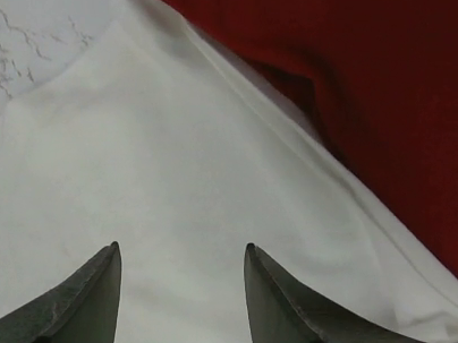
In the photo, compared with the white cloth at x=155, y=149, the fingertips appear lower.
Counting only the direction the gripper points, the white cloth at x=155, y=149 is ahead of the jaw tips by 10 centimetres.
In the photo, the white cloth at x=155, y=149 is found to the left of the gripper.
